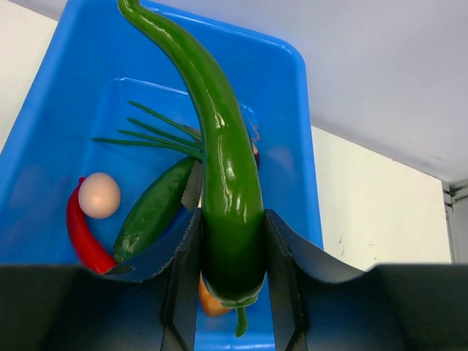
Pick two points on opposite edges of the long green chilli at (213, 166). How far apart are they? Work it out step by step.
Real size ≈ 14.6 cm
Edges: (167, 18), (255, 299)
Size in the image = sqrt((255 - 167)^2 + (299 - 18)^2) = 294 px
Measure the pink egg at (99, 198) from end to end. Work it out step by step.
Real size ≈ 5.3 cm
Edges: (99, 172), (99, 218)
Size in the image = 218 - 172 = 46 px
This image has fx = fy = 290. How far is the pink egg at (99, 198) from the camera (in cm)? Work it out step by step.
Depth = focal length * real size / size in the image = 290 * 5.3 / 46 = 33.4 cm
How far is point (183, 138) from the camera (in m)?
0.387
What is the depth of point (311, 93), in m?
0.485
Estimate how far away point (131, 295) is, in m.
0.047
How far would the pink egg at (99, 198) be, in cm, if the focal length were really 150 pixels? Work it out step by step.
Depth = focal length * real size / size in the image = 150 * 5.3 / 46 = 17.3 cm
